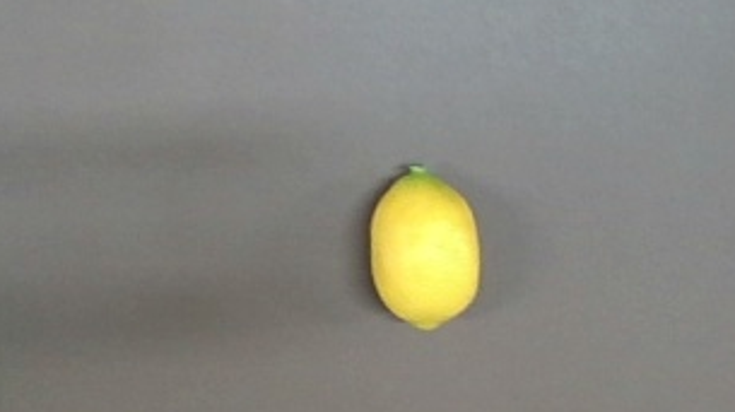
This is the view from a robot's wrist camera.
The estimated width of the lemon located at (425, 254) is 0.059 metres.
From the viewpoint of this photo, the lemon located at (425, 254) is 0.511 metres away.
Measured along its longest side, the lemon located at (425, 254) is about 0.090 metres.
